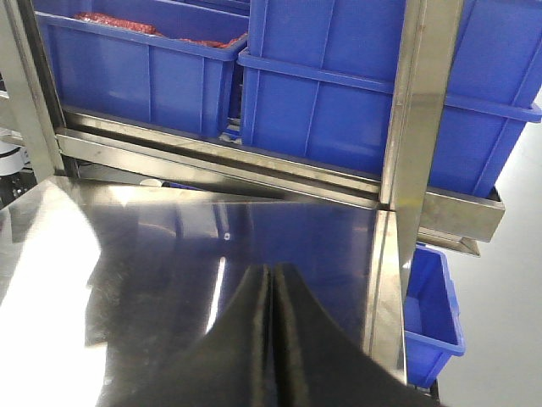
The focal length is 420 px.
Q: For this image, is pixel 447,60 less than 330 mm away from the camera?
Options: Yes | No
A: No
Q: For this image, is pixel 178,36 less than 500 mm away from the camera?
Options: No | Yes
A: No
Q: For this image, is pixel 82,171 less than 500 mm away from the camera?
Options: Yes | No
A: No
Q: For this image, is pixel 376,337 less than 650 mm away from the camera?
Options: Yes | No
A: Yes
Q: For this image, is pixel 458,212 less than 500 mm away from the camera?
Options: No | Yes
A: No
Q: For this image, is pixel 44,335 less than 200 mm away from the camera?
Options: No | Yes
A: No
